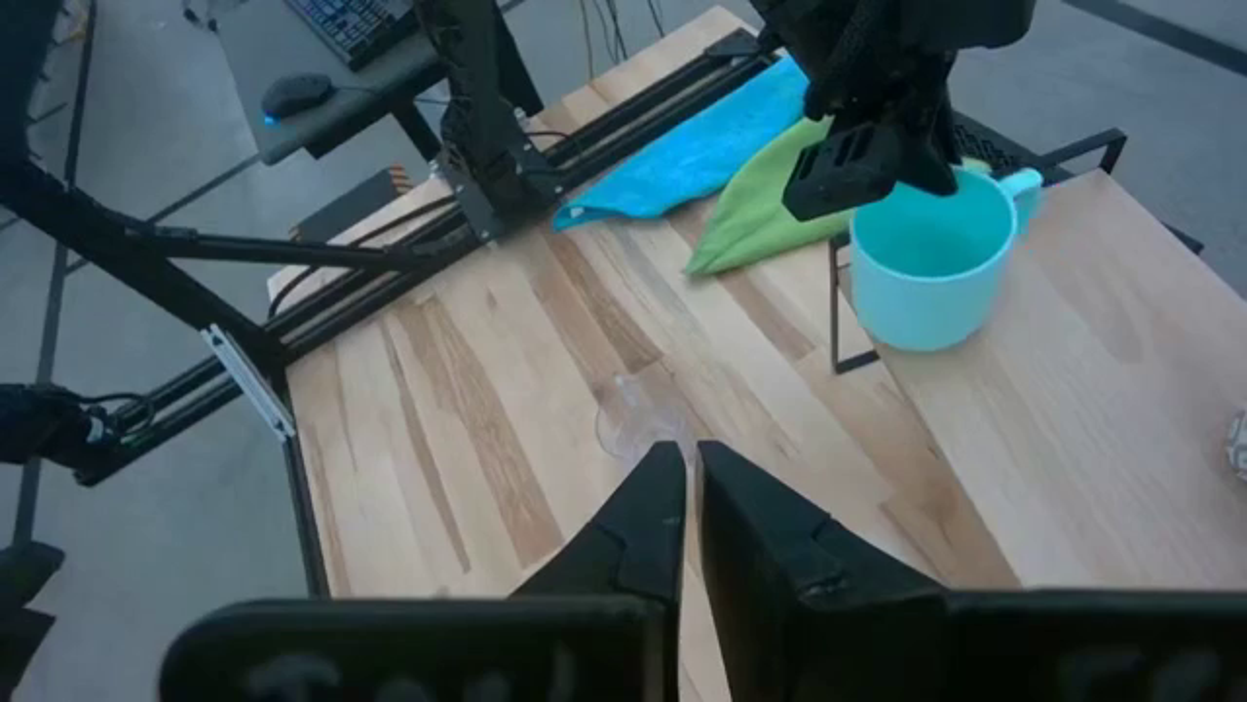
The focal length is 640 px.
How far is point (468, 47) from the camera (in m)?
0.569
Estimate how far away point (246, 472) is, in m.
1.973
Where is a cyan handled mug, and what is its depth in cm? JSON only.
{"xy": [932, 242], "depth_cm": 40.2}
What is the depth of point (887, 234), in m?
0.400
